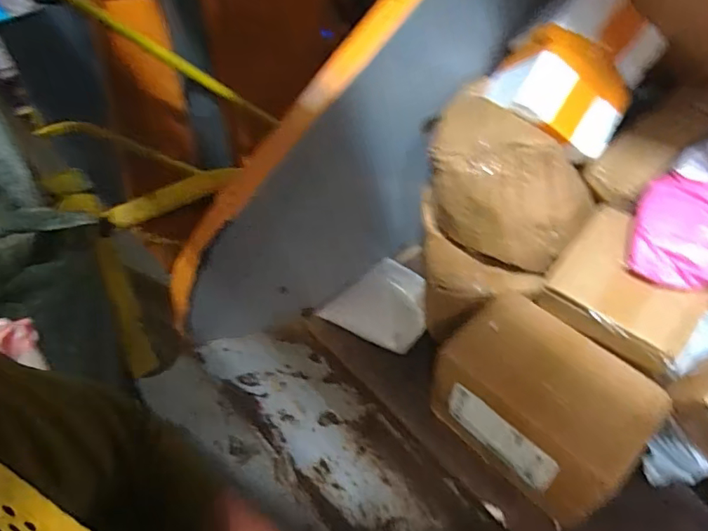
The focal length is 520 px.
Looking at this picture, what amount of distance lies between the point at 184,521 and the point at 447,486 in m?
0.318

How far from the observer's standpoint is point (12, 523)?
188 mm

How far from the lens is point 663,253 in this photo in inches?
19.92

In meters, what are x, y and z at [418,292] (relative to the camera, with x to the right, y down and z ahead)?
(0.092, 0.039, 0.734)

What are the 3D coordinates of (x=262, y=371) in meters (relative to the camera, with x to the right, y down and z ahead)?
(-0.109, 0.126, 0.614)

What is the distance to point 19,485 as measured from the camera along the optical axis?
0.192 meters

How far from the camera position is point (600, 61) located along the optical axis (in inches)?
22.49

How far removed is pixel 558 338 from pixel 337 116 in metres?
0.345

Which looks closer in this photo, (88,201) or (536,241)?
(88,201)

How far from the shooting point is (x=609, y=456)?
1.585 ft

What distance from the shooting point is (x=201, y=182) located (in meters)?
0.547

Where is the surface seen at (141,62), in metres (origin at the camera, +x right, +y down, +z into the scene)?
(-0.540, -0.514, 1.319)

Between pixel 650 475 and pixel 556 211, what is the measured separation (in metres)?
0.317

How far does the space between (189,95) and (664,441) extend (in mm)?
1346

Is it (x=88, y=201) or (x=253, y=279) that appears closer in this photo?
(x=88, y=201)

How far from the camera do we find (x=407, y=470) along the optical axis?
577mm

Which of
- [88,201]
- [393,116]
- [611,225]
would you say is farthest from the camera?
[393,116]

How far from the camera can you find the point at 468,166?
590mm

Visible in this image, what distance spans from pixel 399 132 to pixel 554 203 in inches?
8.20

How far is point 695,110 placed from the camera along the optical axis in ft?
1.934

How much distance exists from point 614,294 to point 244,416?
41.0 cm

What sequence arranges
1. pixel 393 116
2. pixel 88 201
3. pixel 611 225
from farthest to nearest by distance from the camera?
1. pixel 393 116
2. pixel 611 225
3. pixel 88 201

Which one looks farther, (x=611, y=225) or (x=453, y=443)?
(x=453, y=443)
